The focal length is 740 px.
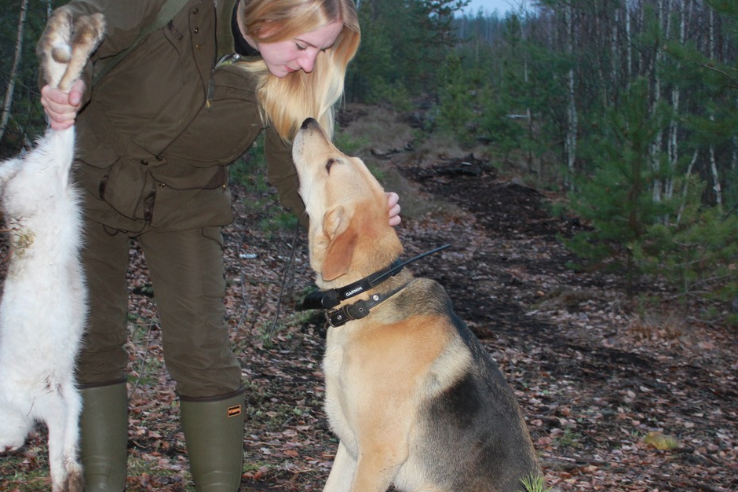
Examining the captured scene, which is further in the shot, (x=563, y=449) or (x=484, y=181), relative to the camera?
(x=484, y=181)

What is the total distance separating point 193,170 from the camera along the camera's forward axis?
311 cm

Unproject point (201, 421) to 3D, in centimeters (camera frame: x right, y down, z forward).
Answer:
(-72, 75, 316)

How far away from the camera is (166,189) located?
3.05m

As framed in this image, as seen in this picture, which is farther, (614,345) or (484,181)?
(484,181)

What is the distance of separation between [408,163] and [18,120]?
20933 mm

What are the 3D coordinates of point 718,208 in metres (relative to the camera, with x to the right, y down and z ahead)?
(5.13, -0.55, 10.80)

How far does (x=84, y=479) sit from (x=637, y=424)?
5.00 metres

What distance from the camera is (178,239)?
3.10 metres

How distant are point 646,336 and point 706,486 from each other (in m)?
4.95

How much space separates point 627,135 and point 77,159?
9352 mm

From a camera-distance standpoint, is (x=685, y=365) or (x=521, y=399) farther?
(x=685, y=365)

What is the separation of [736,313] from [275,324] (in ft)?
22.5

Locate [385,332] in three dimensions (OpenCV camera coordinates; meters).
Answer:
(0.07, 0.36, 3.06)

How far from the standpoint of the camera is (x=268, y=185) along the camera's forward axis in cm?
919

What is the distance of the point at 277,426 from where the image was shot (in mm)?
5378

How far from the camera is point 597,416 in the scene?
22.0 feet

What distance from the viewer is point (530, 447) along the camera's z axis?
321 cm

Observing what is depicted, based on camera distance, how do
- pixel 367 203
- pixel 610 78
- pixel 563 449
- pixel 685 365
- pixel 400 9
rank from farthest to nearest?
1. pixel 400 9
2. pixel 610 78
3. pixel 685 365
4. pixel 563 449
5. pixel 367 203

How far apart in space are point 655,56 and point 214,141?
18697mm

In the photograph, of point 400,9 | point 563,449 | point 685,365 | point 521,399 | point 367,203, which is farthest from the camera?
point 400,9

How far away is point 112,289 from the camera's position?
10.3ft

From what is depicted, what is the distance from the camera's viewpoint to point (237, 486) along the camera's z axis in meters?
3.24
